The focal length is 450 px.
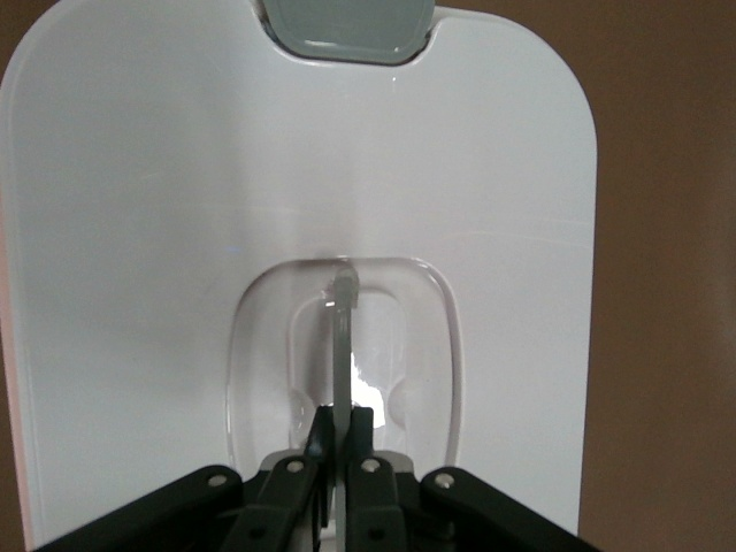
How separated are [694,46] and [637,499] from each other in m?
0.442

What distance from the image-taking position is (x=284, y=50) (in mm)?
161

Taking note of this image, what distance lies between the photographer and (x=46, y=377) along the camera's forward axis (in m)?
0.157

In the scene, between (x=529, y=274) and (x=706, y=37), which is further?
(x=706, y=37)

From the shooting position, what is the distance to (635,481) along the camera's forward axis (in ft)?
1.434

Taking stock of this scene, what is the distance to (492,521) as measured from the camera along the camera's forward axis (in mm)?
95

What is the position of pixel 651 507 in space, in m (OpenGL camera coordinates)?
(0.282, -0.229, -0.445)

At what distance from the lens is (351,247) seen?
179 millimetres

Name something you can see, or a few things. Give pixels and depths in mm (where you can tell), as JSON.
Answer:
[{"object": "thin clear handle", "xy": [344, 334]}, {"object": "lid", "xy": [138, 230], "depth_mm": 160}]

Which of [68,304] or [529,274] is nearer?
[68,304]

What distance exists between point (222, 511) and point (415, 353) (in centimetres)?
10.3

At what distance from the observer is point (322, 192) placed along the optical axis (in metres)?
0.174

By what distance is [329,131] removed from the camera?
0.170 metres

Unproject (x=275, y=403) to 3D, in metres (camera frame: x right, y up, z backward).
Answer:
(-0.038, -0.049, -0.178)

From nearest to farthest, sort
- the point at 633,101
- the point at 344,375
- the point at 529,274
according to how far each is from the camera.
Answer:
the point at 344,375, the point at 529,274, the point at 633,101

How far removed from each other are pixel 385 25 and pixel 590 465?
42.4 cm

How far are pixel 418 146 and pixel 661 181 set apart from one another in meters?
0.354

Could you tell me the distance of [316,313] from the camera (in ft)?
0.581
